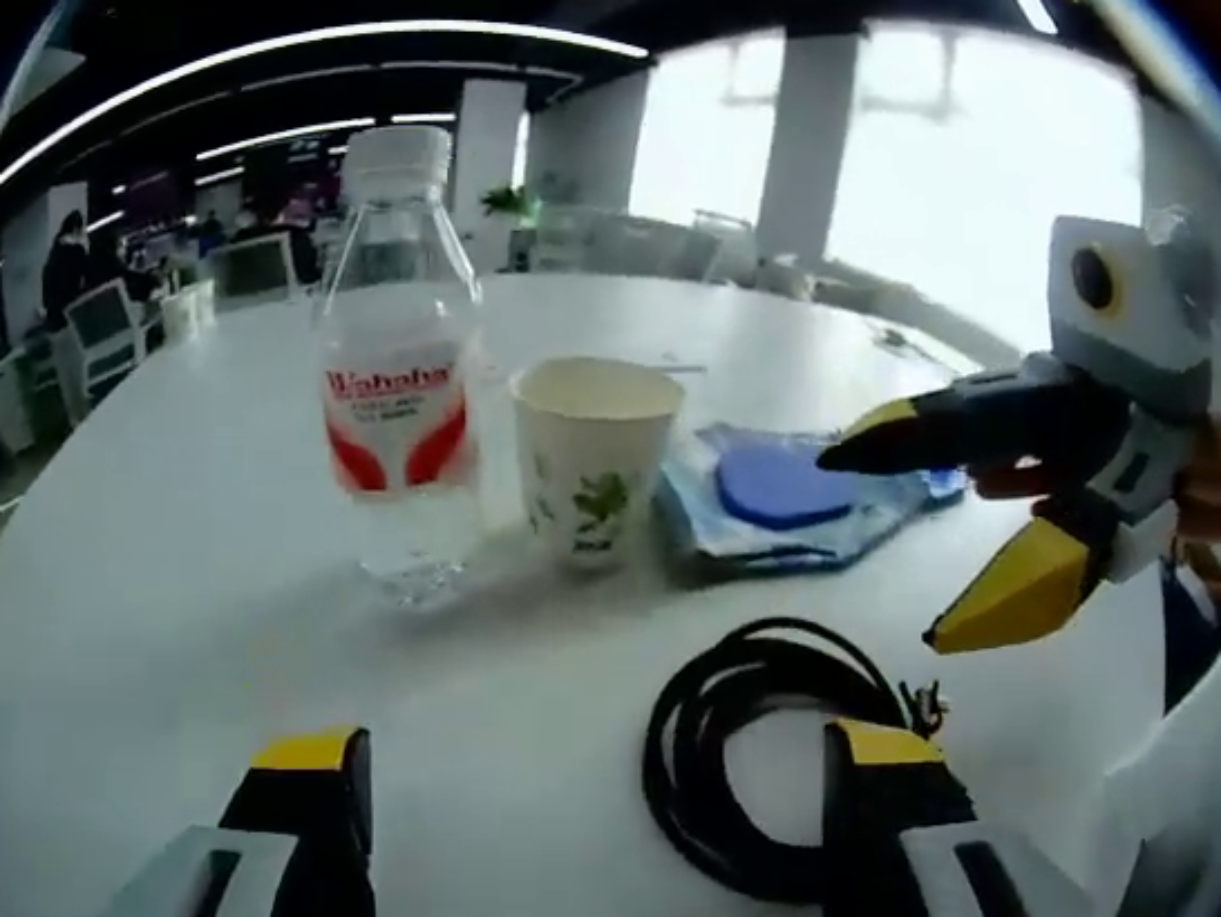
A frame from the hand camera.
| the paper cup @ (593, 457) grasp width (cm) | 5.8 |
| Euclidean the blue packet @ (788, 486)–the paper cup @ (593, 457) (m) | 0.157 |
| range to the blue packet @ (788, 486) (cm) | 27.1 |
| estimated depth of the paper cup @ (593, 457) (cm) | 17.1 |
